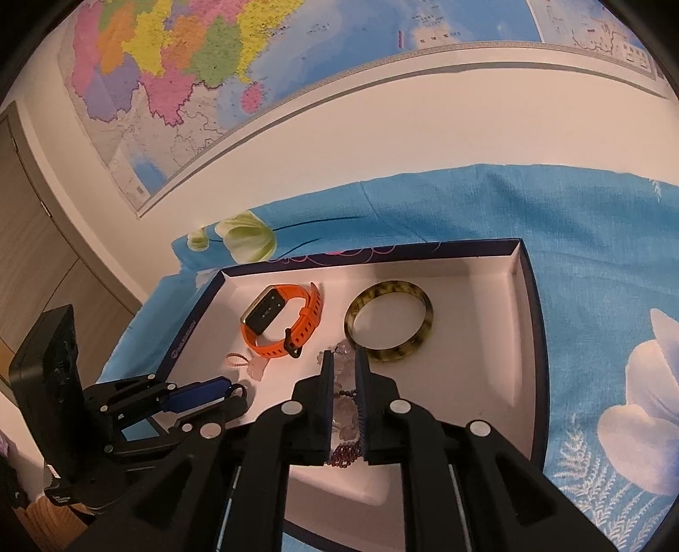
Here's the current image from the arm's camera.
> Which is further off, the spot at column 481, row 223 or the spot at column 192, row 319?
spot at column 192, row 319
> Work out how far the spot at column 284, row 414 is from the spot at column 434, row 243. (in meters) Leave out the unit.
0.143
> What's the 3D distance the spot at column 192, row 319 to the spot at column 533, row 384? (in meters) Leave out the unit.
0.298
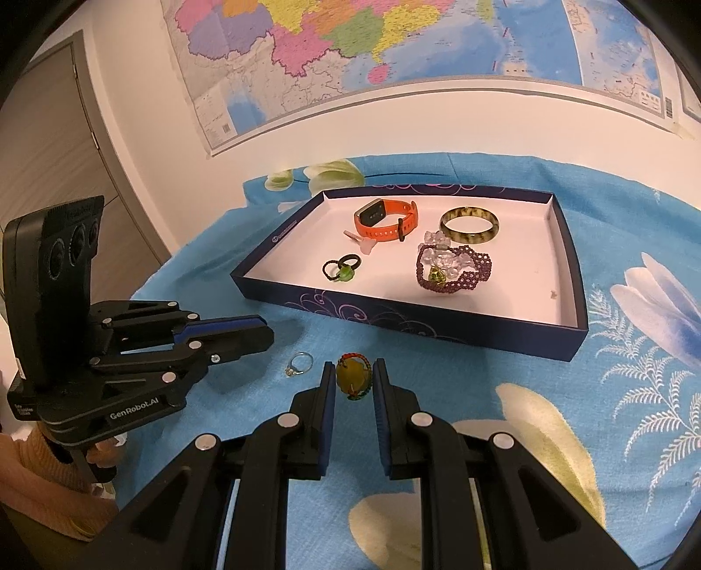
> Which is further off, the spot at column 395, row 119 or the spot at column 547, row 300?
spot at column 395, row 119
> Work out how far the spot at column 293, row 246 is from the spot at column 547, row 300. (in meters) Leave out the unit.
0.268
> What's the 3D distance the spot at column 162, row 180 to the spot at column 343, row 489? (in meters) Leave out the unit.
1.164
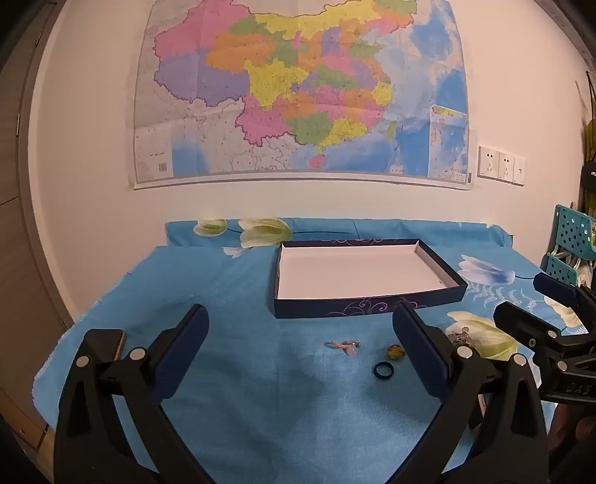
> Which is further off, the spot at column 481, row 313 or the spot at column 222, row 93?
spot at column 222, row 93
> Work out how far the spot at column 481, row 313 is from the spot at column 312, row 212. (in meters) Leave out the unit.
0.411
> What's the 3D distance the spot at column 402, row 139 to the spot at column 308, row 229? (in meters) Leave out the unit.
0.310
